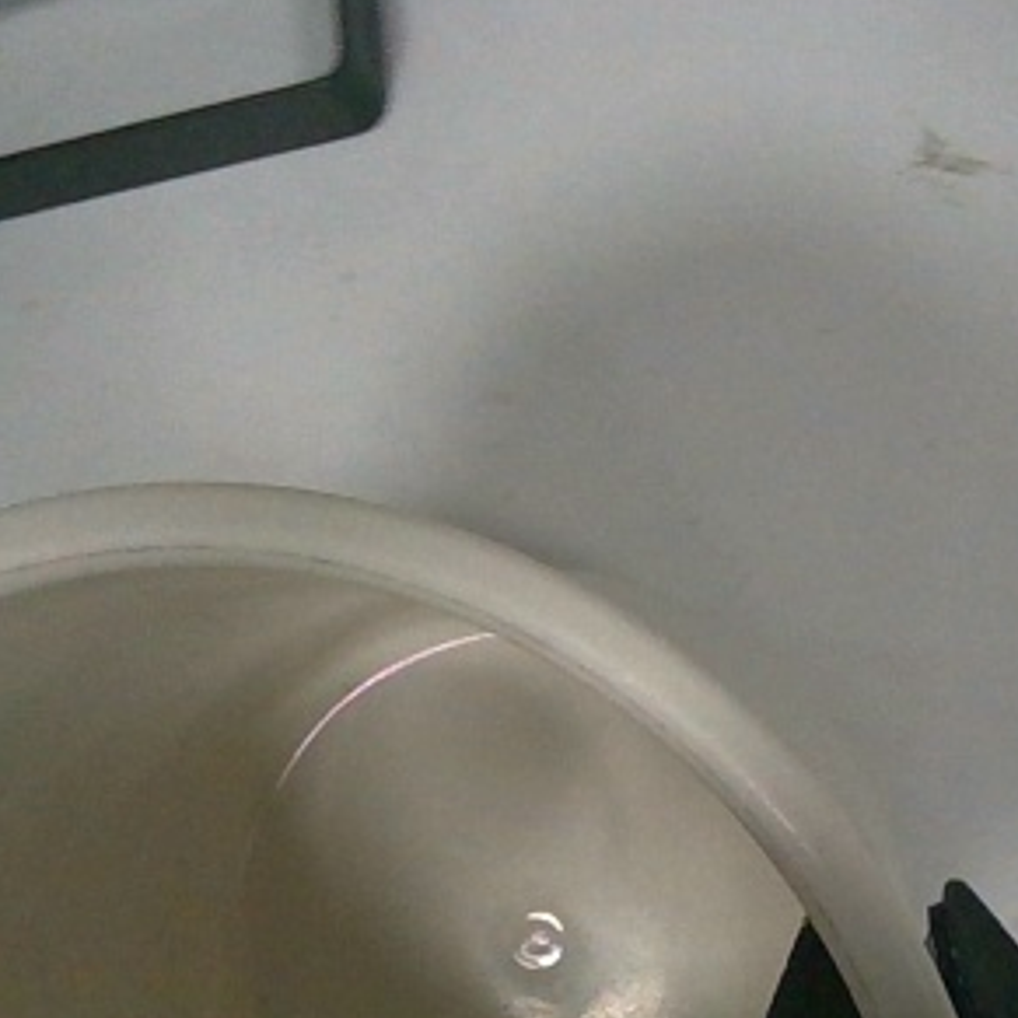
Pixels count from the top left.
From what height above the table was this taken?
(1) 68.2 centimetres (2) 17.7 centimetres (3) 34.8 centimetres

(2)

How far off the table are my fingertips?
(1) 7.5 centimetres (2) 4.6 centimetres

(1)

